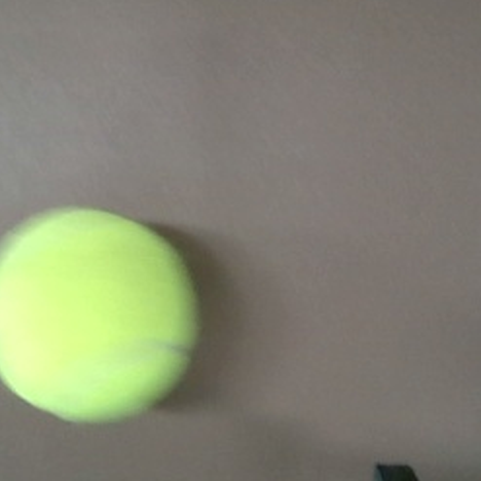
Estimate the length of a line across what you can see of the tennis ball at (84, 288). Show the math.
Actual size ≈ 6.9 cm
Endpoints: (84, 209), (84, 421)
Size in the image = 421 − 209 = 212 px
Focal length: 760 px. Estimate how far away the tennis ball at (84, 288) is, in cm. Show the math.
Depth = focal length × actual size / size in the image = 760 × 6.9 / 212 = 24.7 cm
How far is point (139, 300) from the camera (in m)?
0.237
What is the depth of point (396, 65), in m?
0.260
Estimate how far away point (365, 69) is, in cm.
26.2
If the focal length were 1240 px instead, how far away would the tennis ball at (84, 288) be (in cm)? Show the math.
Depth = focal length × actual size / size in the image = 1240 × 6.9 / 212 = 40.4 cm
